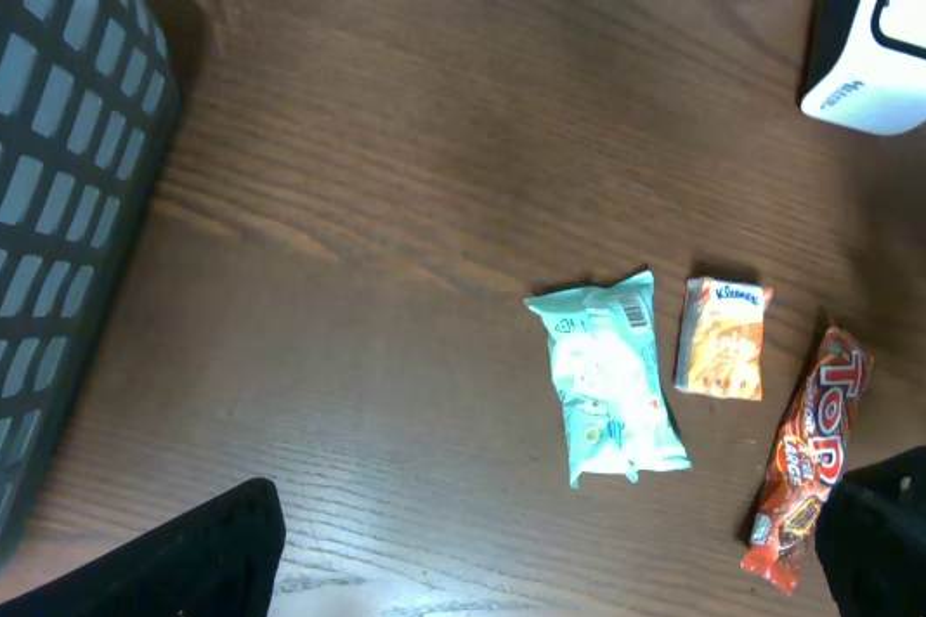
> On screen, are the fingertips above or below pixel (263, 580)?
above
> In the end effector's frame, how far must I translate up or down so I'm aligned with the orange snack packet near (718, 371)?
down: 11.3 cm
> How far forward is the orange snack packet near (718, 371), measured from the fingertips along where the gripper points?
about 22.6 cm
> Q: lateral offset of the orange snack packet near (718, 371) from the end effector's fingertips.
right: 10.6 cm
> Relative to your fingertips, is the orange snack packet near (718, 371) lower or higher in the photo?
higher
